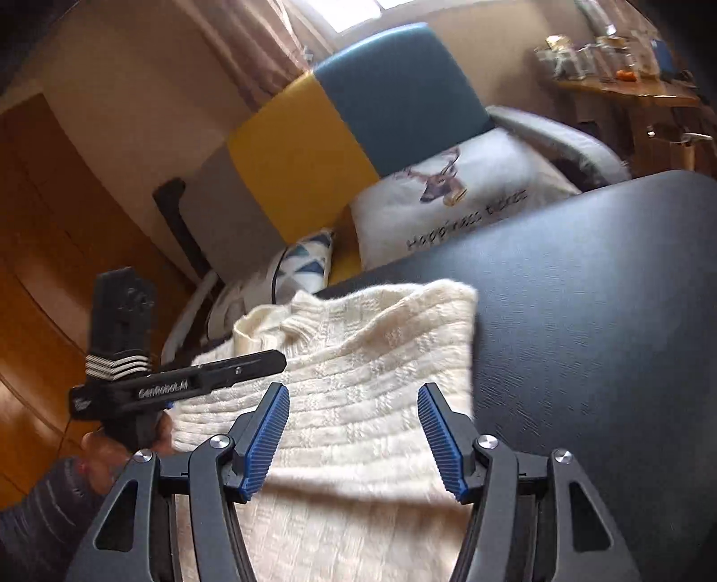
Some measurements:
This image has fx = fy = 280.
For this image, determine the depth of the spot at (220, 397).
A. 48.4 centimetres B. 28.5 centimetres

B. 28.5 centimetres

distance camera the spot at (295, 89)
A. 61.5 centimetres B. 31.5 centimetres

A. 61.5 centimetres

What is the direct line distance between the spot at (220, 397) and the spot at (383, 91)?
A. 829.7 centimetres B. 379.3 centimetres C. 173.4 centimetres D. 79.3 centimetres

D. 79.3 centimetres

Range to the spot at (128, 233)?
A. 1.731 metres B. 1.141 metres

B. 1.141 metres

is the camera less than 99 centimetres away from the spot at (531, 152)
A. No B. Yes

B. Yes

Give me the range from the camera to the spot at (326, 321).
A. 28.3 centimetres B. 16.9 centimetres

A. 28.3 centimetres

